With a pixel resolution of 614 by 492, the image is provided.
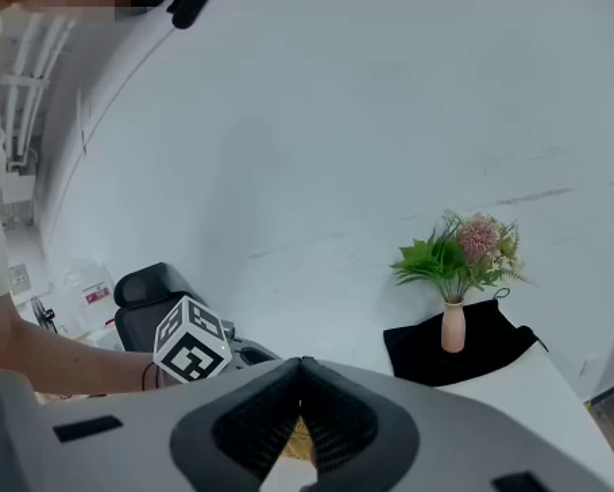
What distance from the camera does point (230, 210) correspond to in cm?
63.7

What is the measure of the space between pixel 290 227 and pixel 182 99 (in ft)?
2.157

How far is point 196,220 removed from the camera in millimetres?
692

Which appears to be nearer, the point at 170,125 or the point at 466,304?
the point at 466,304

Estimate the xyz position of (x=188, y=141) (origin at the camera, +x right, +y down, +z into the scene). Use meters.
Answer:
(-0.427, -0.385, 0.639)

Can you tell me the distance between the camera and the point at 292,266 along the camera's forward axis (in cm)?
60.6

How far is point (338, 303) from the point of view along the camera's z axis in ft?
1.910

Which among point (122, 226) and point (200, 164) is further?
point (122, 226)

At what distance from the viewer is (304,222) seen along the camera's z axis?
568 mm

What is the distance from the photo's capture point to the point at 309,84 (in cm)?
48.2

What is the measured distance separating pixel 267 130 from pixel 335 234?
0.358 meters

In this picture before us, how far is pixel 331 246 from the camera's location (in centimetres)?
55.8

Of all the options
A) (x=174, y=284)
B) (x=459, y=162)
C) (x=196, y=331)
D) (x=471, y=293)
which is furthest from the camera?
(x=174, y=284)

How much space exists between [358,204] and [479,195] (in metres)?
0.307

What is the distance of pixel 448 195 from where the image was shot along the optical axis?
1.426ft

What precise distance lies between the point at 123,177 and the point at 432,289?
138.7cm

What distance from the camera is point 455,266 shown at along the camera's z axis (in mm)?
352

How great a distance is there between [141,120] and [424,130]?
111.2cm

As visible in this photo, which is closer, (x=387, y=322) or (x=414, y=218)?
(x=414, y=218)

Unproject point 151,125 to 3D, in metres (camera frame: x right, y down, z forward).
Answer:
(-0.659, -0.528, 0.683)

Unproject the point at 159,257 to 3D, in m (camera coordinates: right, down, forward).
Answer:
(-0.666, 0.045, 0.806)

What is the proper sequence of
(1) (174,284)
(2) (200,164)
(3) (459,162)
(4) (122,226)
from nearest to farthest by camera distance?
1. (3) (459,162)
2. (2) (200,164)
3. (1) (174,284)
4. (4) (122,226)

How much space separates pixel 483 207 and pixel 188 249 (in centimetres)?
96.1
